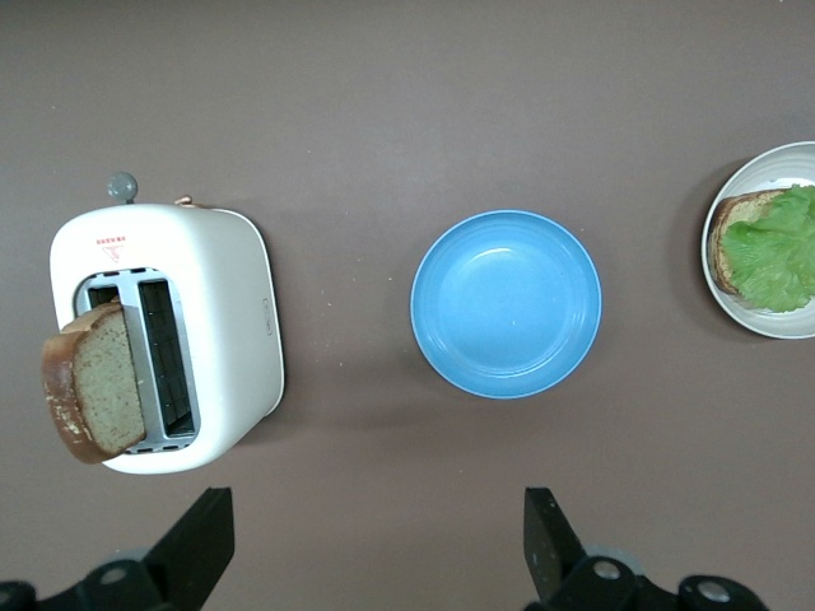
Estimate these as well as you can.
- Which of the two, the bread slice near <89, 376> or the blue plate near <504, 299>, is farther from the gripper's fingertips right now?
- the blue plate
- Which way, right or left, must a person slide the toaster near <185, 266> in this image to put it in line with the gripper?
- right
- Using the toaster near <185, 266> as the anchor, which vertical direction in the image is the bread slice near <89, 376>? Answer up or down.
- down
